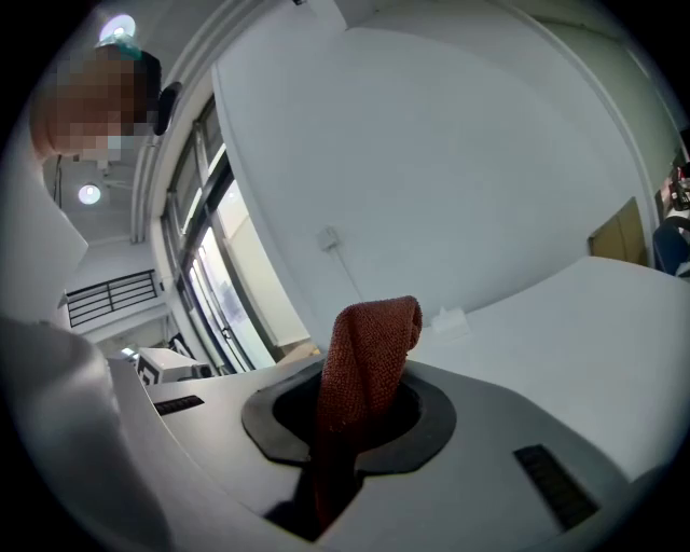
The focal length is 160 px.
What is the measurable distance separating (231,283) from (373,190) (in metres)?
1.674

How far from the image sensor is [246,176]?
0.843 metres

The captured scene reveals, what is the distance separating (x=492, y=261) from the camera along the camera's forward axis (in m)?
0.490

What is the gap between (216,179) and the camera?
135.1 cm

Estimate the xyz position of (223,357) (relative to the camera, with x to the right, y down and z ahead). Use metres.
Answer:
(-2.032, 1.354, 2.074)

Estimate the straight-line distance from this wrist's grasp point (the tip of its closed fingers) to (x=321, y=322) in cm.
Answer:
75.3

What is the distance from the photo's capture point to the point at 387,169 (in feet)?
1.861

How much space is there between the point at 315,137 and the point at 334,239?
51.7 cm

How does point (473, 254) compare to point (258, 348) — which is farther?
point (258, 348)

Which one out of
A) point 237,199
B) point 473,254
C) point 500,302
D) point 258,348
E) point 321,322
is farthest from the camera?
point 258,348

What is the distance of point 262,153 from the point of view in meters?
0.772

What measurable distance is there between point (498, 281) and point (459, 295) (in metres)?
0.164

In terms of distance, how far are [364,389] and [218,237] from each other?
216.0 cm

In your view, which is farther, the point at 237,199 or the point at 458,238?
the point at 237,199

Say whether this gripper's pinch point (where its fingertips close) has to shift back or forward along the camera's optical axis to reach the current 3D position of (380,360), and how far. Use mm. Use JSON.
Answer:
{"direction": "back", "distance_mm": 36}

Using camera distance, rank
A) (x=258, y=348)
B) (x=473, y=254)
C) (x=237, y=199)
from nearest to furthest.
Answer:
(x=473, y=254)
(x=237, y=199)
(x=258, y=348)

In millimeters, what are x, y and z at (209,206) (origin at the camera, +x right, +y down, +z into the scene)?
(-1724, -826, 1561)

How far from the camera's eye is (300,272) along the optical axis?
31.91 inches

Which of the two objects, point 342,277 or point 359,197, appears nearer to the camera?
point 359,197

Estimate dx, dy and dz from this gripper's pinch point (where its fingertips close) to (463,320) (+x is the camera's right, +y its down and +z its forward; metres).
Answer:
(0.318, 0.077, 0.281)

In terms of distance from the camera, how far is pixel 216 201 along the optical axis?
156.4 centimetres

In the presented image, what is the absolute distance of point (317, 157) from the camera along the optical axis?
658 mm

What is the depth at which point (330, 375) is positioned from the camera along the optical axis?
71 mm

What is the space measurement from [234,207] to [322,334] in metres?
1.607

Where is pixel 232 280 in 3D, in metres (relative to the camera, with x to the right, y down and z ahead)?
(-1.229, 0.077, 1.494)

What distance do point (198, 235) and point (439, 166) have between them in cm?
282.7

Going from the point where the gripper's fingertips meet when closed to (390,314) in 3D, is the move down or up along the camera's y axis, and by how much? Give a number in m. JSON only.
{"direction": "up", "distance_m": 0.031}
